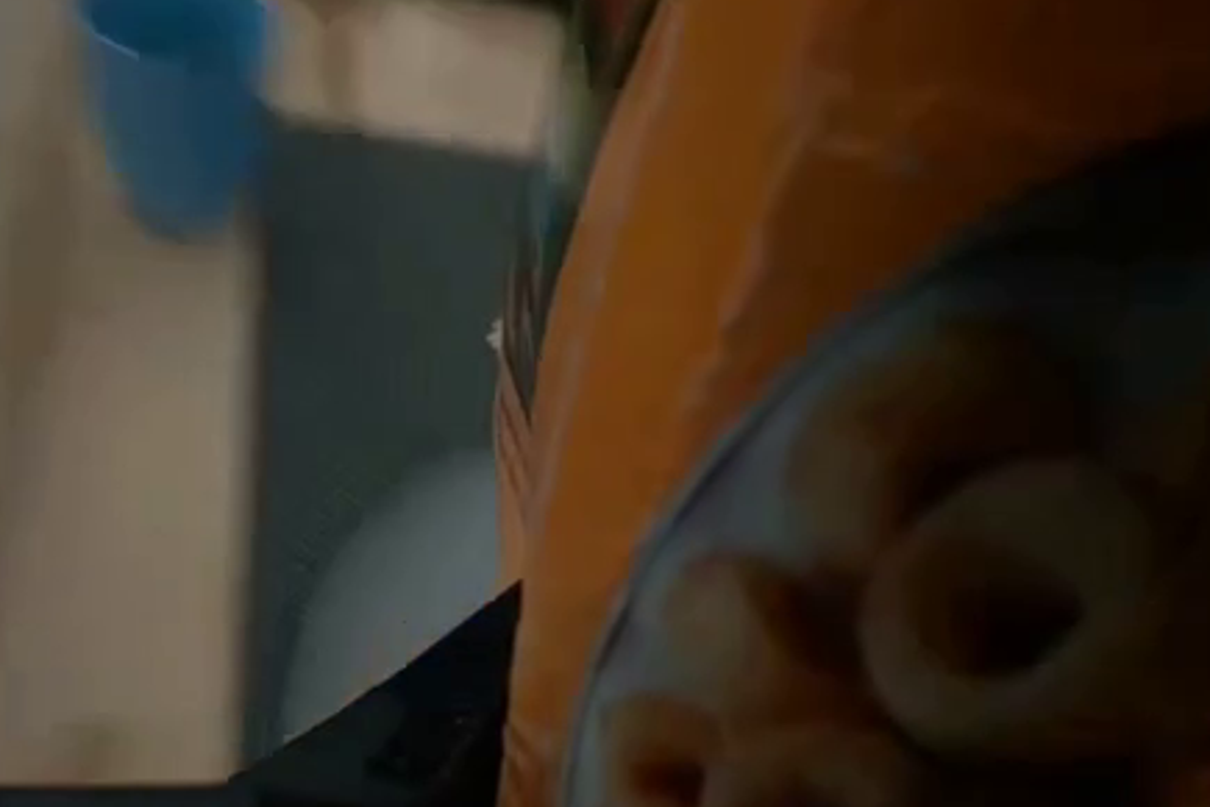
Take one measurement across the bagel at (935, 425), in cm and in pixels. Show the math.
Actual span ≈ 1.6 cm
Endpoints: (793, 508), (1055, 356)
Span in pixels = sqrt((1055 - 793)^2 + (508 - 356)^2) = 303 px
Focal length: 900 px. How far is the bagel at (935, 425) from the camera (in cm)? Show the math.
Depth = focal length * actual span / span in pixels = 900 * 1.6 / 303 = 4.8 cm
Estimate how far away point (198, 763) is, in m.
0.310
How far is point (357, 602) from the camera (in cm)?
35.4
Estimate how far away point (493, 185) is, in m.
0.530
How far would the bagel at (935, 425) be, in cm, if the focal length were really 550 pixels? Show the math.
Depth = focal length * actual span / span in pixels = 550 * 1.6 / 303 = 2.9 cm
